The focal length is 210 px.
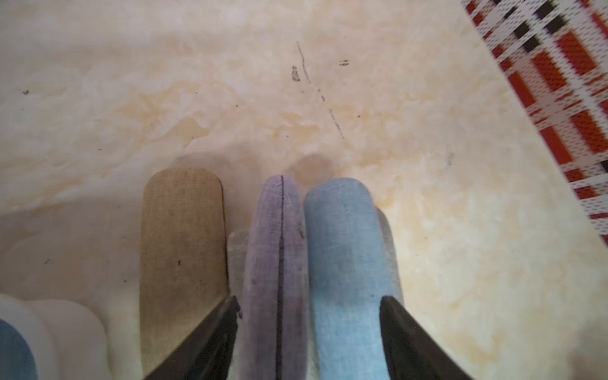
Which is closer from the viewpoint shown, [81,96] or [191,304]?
[191,304]

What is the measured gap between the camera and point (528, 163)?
32.4cm

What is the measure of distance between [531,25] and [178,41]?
0.574 m

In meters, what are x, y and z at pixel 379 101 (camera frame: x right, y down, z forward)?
(0.100, -0.110, 0.290)

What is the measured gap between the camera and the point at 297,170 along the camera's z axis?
0.236 metres

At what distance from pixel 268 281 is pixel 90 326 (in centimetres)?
13.2

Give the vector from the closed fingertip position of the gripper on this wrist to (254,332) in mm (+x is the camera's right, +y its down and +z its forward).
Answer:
(-26, 17, 11)

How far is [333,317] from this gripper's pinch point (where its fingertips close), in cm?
6.2

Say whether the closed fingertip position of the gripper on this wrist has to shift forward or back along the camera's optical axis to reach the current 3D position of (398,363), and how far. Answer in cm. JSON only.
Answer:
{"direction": "back", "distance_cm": 1.7}

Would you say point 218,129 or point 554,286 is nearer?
point 218,129

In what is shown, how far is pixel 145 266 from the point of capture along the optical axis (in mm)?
151

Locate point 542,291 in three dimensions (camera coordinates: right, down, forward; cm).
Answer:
(29.4, 12.1, 26.4)

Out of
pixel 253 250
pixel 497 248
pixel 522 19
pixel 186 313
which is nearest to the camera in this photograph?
pixel 253 250

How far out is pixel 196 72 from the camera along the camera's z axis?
0.794ft

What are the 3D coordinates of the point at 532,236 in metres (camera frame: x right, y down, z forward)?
(0.304, 0.062, 0.285)

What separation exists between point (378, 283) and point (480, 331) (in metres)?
0.185

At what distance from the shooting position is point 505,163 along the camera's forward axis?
12.31 inches

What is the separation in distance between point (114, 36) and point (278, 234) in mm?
287

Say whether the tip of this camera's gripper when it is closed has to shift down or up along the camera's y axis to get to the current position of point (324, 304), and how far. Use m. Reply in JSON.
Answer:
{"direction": "down", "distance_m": 0.026}

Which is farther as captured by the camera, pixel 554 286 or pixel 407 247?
pixel 554 286

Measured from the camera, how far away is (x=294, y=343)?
0.354 feet

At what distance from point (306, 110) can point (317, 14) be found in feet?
0.521

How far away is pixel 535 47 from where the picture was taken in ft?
1.237

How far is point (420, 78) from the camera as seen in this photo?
322mm

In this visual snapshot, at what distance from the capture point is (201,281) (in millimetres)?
154

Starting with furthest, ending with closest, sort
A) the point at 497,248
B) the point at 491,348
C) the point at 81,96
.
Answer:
1. the point at 497,248
2. the point at 491,348
3. the point at 81,96

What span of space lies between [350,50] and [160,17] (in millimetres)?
242
